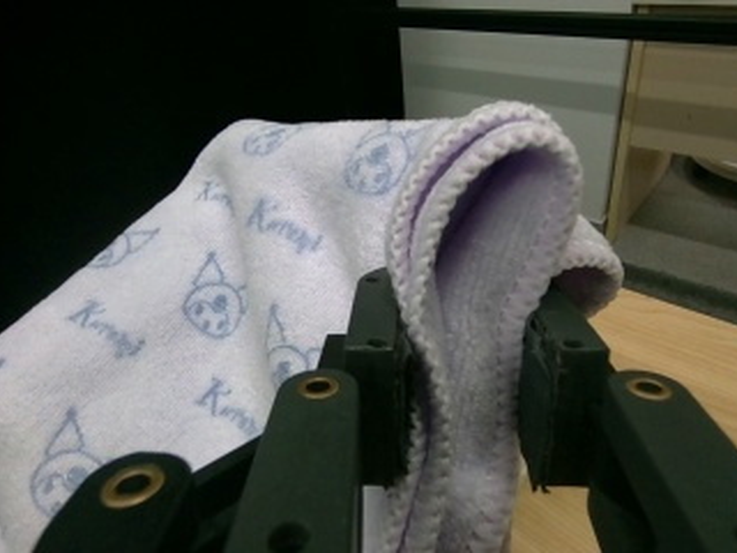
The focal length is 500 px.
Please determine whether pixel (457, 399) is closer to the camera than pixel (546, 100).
Yes.
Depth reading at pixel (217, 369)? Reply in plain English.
I'd say 5.7 inches.
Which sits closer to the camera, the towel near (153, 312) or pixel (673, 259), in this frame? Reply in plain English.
Pretty sure it's the towel near (153, 312).
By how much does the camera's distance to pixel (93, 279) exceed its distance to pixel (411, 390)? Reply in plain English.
Pixel (93, 279) is 3.3 inches farther back.
